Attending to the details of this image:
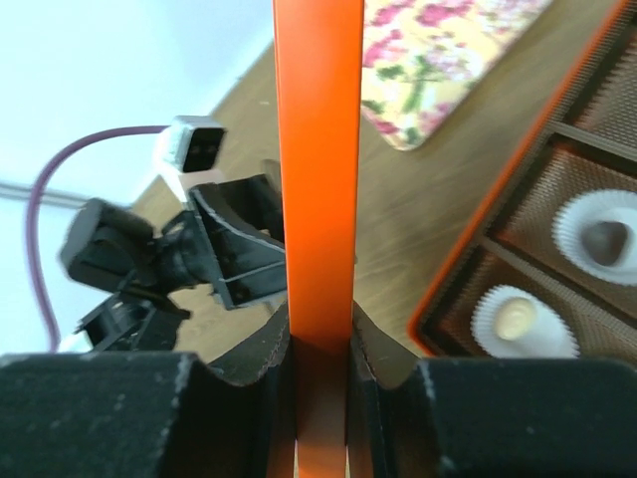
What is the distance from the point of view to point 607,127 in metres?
0.273

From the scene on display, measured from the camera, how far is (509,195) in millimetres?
312

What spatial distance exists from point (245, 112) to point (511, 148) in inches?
19.00

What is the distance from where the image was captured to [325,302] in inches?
3.54

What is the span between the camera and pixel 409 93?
1.432ft

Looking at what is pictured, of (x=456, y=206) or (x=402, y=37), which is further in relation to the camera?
(x=402, y=37)

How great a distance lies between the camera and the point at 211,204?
283 mm

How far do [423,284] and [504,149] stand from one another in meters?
0.160

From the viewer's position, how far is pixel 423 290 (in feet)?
1.322

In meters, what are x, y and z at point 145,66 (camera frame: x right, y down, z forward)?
(-0.319, -0.292, 0.649)

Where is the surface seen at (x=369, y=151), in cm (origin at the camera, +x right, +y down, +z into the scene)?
(5.8, -10.1, 47.3)

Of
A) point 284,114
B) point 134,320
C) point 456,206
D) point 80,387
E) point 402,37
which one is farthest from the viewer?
point 402,37

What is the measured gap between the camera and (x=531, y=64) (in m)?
0.349

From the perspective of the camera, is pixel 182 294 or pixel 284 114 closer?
pixel 284 114

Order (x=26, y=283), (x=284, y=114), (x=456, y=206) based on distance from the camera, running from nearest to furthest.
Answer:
(x=284, y=114), (x=456, y=206), (x=26, y=283)

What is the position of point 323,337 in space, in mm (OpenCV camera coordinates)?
(0, 27, 93)

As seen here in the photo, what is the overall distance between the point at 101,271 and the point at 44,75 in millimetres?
513

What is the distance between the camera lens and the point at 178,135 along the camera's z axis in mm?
301

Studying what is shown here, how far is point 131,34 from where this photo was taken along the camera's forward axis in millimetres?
592

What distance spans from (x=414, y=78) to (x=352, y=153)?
1.333 feet

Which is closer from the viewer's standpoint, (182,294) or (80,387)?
(80,387)

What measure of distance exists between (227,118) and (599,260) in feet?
2.136

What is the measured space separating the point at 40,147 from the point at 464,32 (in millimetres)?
832
